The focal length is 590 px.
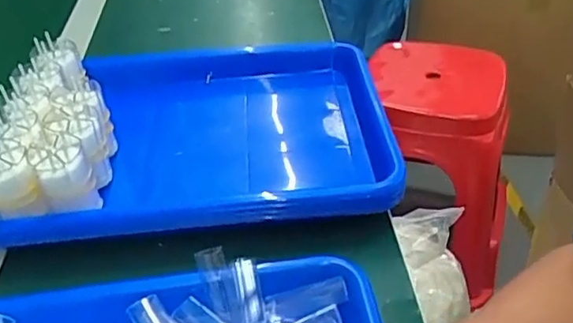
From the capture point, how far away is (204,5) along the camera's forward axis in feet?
2.838

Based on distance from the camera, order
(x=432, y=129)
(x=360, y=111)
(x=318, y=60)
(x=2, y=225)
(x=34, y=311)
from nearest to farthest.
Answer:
(x=34, y=311)
(x=2, y=225)
(x=360, y=111)
(x=318, y=60)
(x=432, y=129)

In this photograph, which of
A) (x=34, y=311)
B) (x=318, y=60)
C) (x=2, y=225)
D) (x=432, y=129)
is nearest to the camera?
(x=34, y=311)

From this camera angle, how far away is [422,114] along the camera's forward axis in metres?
1.097

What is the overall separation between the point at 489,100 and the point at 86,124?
842mm

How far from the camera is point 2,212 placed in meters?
0.434

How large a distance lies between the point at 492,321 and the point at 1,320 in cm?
29.1

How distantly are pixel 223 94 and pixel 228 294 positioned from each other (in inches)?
10.66

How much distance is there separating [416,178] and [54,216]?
1255mm

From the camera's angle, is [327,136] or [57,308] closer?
[57,308]

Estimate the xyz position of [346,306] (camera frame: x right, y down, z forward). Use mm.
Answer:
(39, 95, 384)

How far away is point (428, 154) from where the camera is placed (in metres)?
1.118

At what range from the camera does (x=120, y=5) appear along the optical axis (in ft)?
2.951

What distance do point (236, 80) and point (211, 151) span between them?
4.45 inches

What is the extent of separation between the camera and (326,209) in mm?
441

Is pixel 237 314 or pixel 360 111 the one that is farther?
pixel 360 111

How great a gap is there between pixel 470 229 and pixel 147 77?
0.851 m

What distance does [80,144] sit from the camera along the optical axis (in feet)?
1.438

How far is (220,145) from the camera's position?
544 millimetres

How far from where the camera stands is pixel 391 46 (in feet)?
4.103

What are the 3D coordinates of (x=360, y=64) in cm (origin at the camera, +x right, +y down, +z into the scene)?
(7.3, -9.5, 58.1)

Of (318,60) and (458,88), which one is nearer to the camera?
(318,60)

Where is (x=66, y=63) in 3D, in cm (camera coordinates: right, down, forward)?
(-19.4, -8.6, 54.1)
